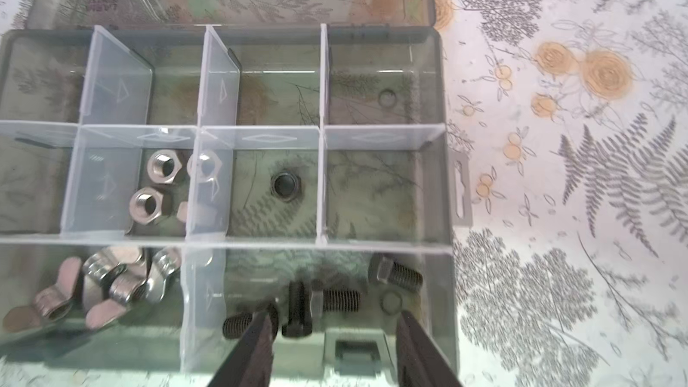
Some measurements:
If I wanted my jaws lined up with the grey box @ x=376, y=189, how far would I slide sideways? -> My estimate is 3.1cm right.
How far forward until the jaws are level with the grey box @ x=376, y=189? -> About 12.7cm.
